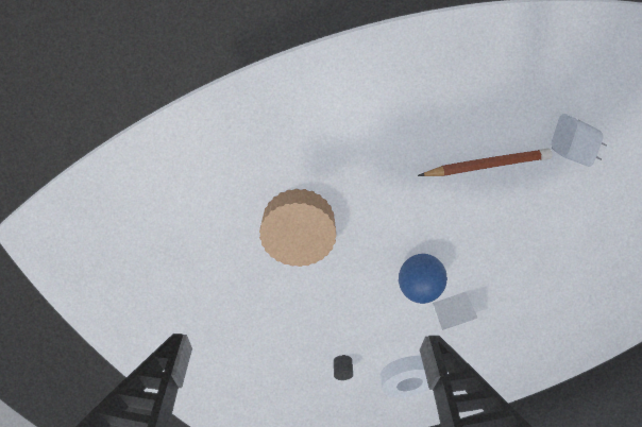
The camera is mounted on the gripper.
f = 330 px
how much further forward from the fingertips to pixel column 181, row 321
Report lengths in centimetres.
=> Approximately 11.9 centimetres.
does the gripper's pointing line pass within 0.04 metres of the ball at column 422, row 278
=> No.
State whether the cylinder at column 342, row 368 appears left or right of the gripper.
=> Looks like right.
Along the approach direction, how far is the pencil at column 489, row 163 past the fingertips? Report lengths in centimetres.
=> It's 11.2 centimetres.
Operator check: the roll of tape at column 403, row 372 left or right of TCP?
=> Hmm, right.
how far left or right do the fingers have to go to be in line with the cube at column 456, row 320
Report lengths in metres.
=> For the cube at column 456, row 320: 0.134 metres right.
